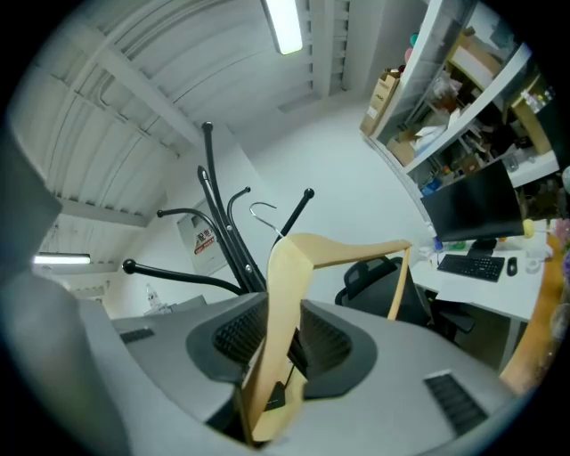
Camera-to-surface at 300,182 range? In cm, please.
Answer:
109.5
Going by depth from the camera, is the surface at 359,133 the nearer one relative to the surface at 362,271?
Answer:
Nope.
How far back from the lens is the surface at 377,188? In cm, please.
Answer:
104.0
For the surface at 267,141 and the surface at 256,260, which is farther from the camera?
Answer:
surface at 267,141
Give me the depth of the surface at 394,232. In cm, please.
Answer:
97.3
Tell me how far it is between the surface at 377,188 and the surface at 256,260. In cm, please.
Answer:
118.9
How far is it from the surface at 359,133 over to the surface at 394,232? In cm, please.
Answer:
106.8
